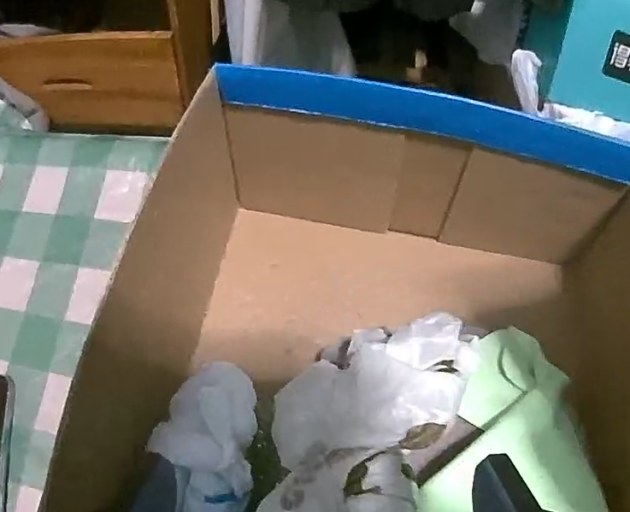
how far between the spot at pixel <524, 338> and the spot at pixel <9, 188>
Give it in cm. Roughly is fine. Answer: Best guess: 35 cm.
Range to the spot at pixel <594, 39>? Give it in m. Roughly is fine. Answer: The depth is 0.43 m.
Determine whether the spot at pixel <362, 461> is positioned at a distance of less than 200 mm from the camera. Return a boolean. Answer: true
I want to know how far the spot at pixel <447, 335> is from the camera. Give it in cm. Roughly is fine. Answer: That's 19 cm.
